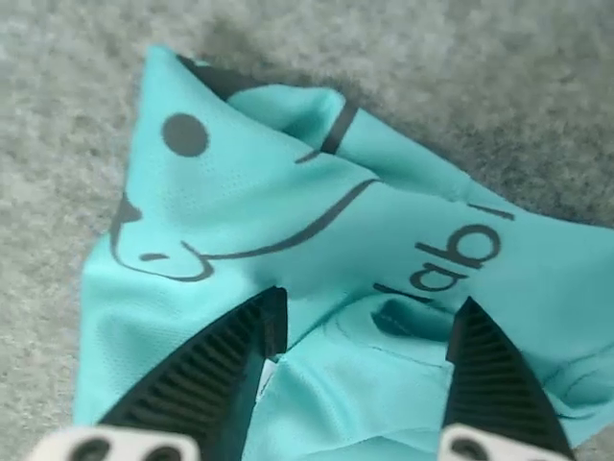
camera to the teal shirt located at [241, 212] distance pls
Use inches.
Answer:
5.0 in
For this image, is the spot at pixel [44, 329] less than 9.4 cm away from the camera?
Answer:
nope
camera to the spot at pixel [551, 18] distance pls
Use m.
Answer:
0.122 m
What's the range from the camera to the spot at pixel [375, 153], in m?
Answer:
0.124 m
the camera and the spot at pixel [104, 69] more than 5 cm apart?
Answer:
yep
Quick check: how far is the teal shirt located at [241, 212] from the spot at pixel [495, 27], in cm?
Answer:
8.9 cm
